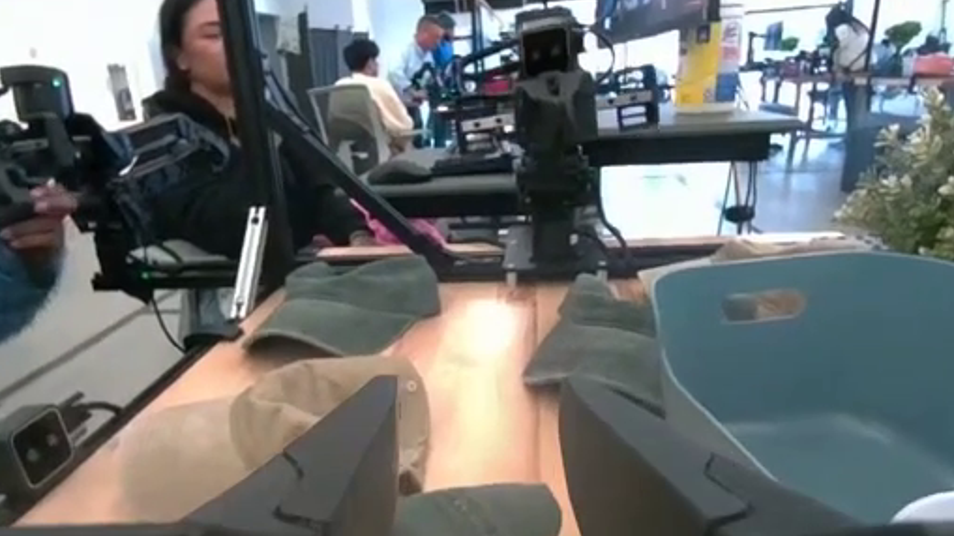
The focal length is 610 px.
Measured left/right from the fingertips, the blue bin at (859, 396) sits 269 mm to the right.
The side offset from the fingertips to the beige hat at (197, 445) works out to 155 mm to the left.
The forward distance from the fingertips along the gripper's axis to the beige hat at (197, 445) is 222 mm.
To line up with the small potted plant at (939, 201), the gripper must shift right.
In the pointing direction, the distance still to close between the jaws and the blue bin is 251 mm.
In the tool frame, the up-or-down offset from the tool line to the beige hat at (197, 445) is 161 mm down.
